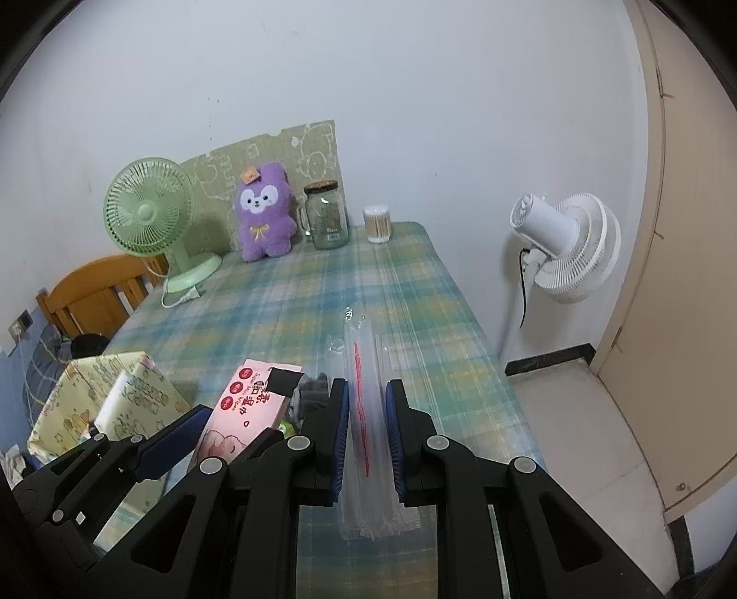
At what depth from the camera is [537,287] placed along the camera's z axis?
624 mm

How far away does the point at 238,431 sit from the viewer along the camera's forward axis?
4.77 inches

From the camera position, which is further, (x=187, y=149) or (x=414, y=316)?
(x=187, y=149)

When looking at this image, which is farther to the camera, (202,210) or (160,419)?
(202,210)

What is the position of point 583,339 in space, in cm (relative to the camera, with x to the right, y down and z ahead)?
(100.5, 10.6, 103.0)

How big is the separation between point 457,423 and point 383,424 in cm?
16.4

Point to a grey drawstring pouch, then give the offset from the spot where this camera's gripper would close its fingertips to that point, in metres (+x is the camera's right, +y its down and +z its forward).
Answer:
(313,392), offset (-0.049, 0.033, 0.123)

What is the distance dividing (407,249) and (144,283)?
824 millimetres

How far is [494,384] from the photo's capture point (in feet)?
0.891

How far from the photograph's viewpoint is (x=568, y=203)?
0.548 metres

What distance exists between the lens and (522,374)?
43.67 inches

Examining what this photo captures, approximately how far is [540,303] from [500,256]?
0.304 meters

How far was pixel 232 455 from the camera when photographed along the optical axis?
0.114 m

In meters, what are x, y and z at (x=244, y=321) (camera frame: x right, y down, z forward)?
(-0.194, 0.007, 0.426)

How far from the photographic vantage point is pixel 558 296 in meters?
0.557

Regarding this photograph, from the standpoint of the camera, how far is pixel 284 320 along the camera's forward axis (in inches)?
16.19

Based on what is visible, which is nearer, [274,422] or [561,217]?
[274,422]

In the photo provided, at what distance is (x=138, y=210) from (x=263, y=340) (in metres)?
0.394
